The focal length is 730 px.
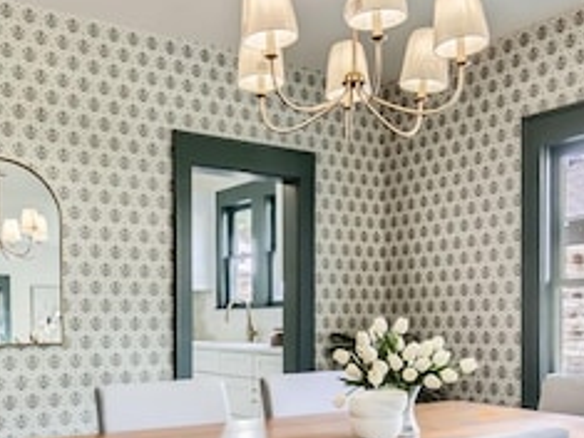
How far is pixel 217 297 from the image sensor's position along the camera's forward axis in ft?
23.2

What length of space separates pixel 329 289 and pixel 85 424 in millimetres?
1804

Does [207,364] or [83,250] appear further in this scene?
[207,364]

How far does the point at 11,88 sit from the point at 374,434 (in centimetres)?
269

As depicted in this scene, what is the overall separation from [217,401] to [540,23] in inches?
111

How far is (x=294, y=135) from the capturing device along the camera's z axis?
476 centimetres

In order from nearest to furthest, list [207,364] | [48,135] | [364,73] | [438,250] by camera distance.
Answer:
[364,73] → [48,135] → [438,250] → [207,364]

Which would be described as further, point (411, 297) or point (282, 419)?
point (411, 297)

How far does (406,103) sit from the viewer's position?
5.08m

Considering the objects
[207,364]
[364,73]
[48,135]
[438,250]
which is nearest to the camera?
[364,73]

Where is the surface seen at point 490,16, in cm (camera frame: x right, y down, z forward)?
(105, -104, 410)

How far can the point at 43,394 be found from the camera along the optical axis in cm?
368

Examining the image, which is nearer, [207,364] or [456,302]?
[456,302]

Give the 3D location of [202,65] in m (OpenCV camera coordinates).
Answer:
(-0.52, -0.86, 4.41)

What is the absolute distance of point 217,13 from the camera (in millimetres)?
3987

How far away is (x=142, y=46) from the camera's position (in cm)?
422

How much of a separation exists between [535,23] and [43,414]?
338 centimetres

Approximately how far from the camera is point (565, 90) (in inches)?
159

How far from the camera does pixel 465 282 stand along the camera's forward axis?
4.48 metres

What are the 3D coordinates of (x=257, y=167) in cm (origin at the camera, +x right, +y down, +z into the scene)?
(-22, -28, 454)

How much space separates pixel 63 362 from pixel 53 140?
115 centimetres

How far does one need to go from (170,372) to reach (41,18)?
1974 millimetres

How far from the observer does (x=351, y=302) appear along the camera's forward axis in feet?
16.1
